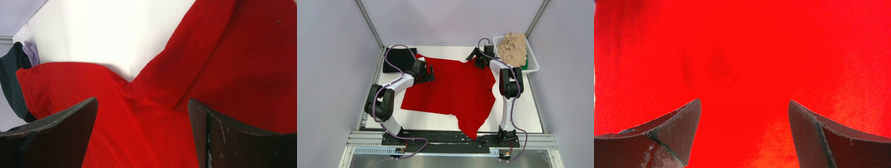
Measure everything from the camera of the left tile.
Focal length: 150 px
The remaining forward travel before the fingers are even with the red t-shirt at 245,63 is 12 millimetres.
Taken left-right from the claw, the red t-shirt at 245,63 is located 89 millimetres to the right.
